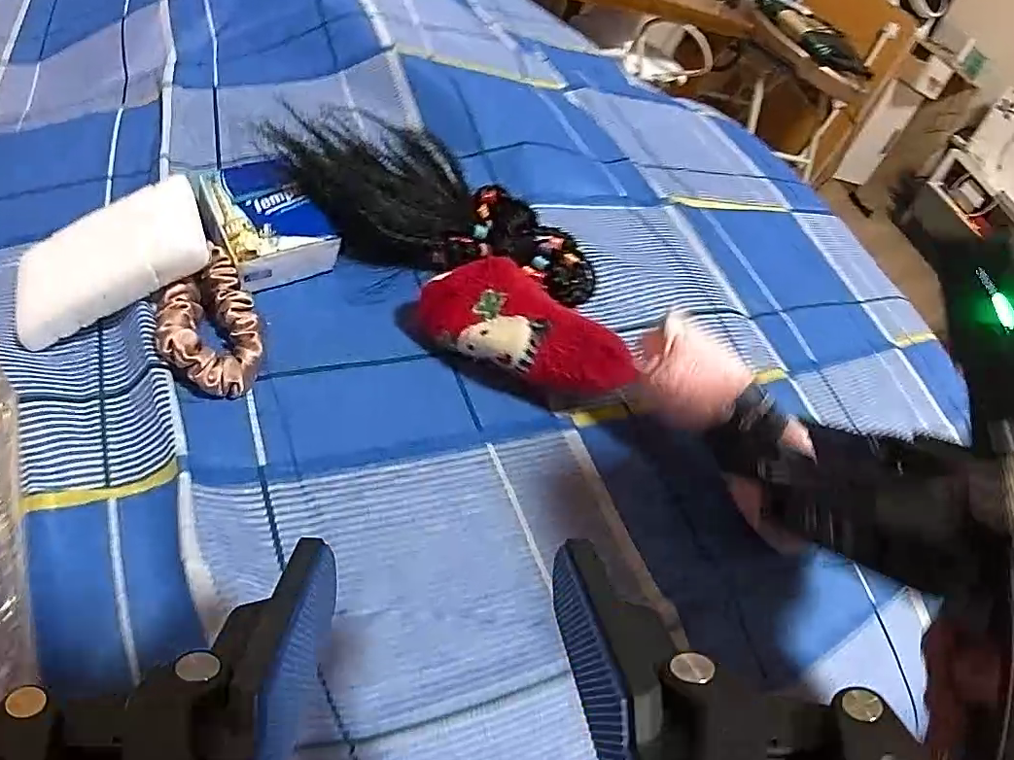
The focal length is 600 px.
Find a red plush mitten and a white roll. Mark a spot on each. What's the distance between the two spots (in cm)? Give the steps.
Red plush mitten: at (485, 308), depth ≈ 26.5 cm
White roll: at (140, 242), depth ≈ 23.4 cm
Offset in the image plane ≈ 15.5 cm
Depth offset = 26.5 − 23.4 = 3.1 cm
Distance = √(offset in the image plane² + depth offset²) = √(15.5² + 3.1²) = 15.8 cm
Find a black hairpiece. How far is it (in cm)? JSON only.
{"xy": [399, 198], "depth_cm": 28.1}
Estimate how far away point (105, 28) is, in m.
0.408
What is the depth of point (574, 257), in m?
0.300
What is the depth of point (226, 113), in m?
0.356
